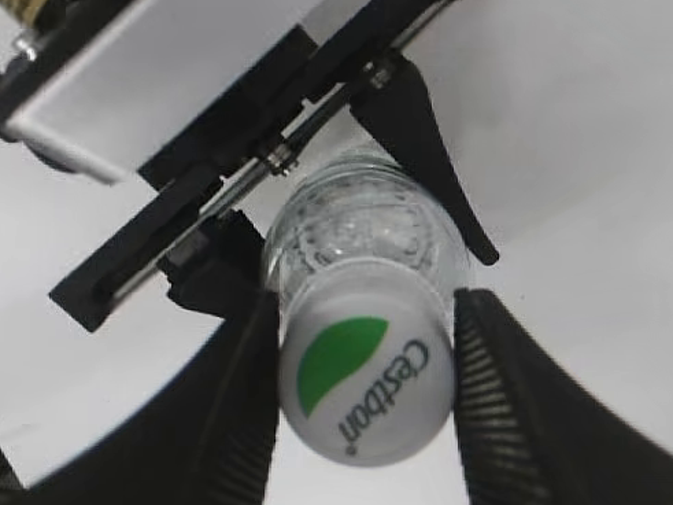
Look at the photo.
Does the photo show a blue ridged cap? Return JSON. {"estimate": false}
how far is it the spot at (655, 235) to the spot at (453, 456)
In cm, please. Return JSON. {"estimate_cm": 12.9}
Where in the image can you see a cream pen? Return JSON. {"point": null}
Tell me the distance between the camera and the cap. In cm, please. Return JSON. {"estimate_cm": 11.1}
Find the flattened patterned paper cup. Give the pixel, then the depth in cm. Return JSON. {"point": null, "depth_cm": null}
